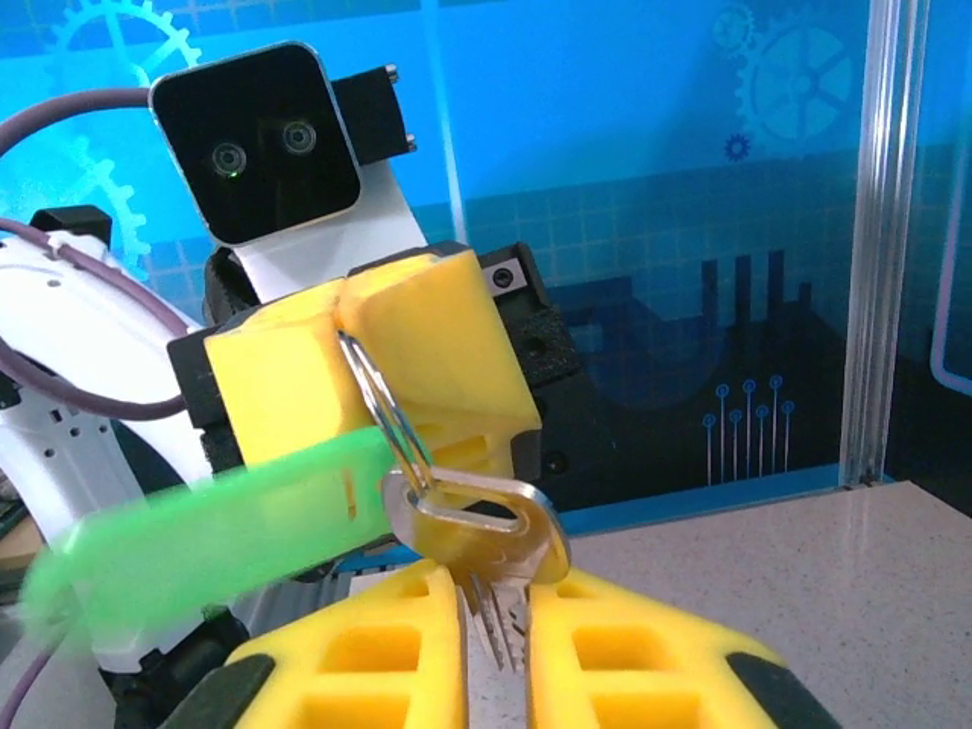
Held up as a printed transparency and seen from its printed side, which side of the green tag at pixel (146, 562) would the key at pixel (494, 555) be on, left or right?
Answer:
right
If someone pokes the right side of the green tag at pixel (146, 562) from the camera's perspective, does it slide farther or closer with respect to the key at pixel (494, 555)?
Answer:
farther
